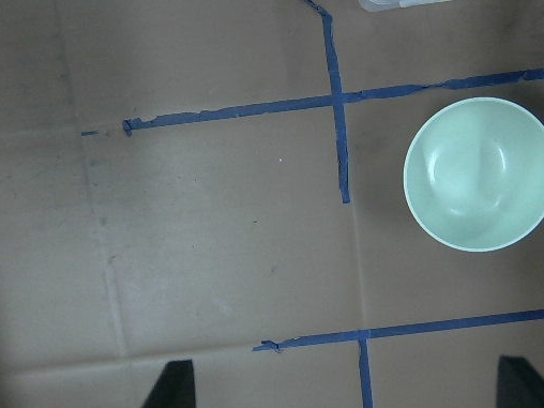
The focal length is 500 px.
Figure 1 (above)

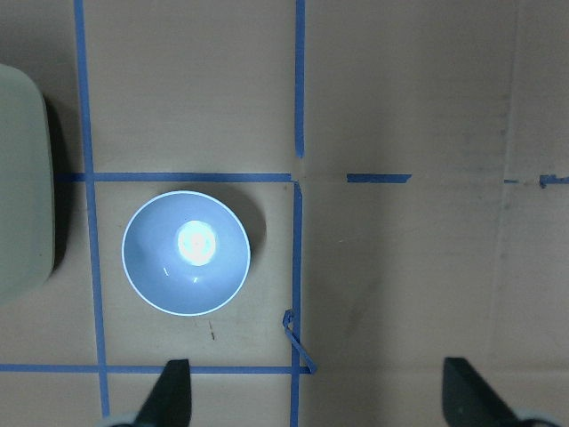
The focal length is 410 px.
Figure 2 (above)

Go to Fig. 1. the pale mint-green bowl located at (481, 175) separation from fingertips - 365 millimetres
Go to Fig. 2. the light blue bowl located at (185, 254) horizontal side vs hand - left
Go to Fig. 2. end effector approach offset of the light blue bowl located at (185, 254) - 329 millimetres
